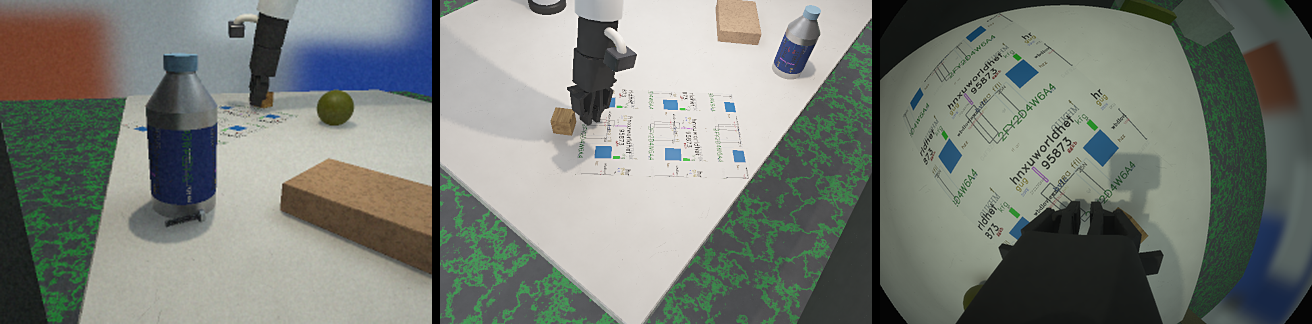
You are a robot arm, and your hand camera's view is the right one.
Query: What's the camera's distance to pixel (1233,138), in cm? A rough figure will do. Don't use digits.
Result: one hundred forty-five centimetres
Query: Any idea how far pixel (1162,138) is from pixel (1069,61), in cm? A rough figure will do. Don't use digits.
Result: fifteen centimetres
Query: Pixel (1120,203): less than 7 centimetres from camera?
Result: no
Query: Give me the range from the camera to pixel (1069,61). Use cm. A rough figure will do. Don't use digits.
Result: fifteen centimetres
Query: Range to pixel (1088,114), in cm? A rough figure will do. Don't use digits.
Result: sixteen centimetres
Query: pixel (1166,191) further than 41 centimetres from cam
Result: no
